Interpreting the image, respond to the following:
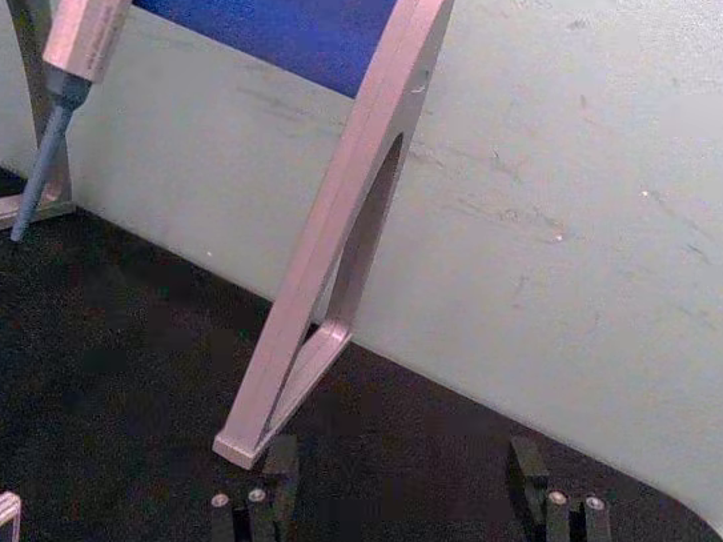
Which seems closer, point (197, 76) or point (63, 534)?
point (63, 534)

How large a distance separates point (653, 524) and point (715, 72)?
31.3 centimetres

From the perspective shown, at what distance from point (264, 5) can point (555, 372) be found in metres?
0.33

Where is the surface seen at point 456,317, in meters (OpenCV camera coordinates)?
(0.076, 0.038, 0.420)

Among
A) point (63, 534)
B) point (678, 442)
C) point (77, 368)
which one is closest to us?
point (63, 534)

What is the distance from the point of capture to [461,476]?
34.9 centimetres

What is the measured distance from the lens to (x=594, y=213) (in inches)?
14.39

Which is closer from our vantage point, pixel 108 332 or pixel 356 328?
pixel 108 332

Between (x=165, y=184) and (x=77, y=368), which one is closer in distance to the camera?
(x=77, y=368)

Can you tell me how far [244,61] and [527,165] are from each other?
23.1 cm

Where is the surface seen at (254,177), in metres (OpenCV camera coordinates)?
(-0.088, -0.077, 0.442)

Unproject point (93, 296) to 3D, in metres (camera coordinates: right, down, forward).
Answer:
(-0.196, 0.019, 0.388)

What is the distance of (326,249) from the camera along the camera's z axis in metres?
0.27

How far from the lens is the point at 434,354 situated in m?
0.44

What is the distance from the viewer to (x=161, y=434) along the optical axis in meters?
0.30

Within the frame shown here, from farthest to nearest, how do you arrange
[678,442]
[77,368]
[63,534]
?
[678,442] > [77,368] > [63,534]

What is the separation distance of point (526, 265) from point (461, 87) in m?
0.14

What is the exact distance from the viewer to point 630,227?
1.185 ft

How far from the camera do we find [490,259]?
1.306 feet

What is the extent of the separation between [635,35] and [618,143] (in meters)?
0.07

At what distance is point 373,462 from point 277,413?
7.0cm

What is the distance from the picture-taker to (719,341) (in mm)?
366

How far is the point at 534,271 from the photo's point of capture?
1.281 feet
